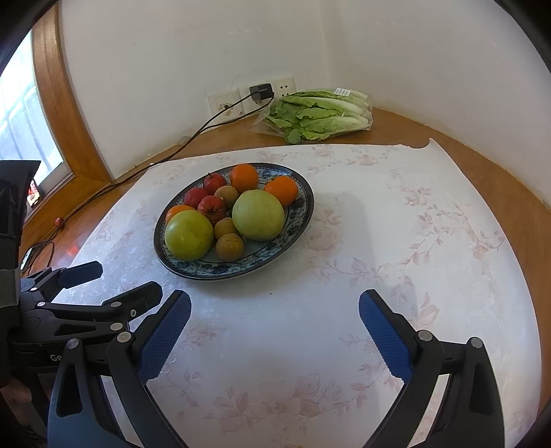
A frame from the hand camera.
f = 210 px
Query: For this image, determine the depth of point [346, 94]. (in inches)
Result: 13.8 inches
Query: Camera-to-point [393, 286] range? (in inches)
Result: 5.7 inches
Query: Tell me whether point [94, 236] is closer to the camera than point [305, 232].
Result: no
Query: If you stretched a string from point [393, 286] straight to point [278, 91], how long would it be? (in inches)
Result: 24.3 inches
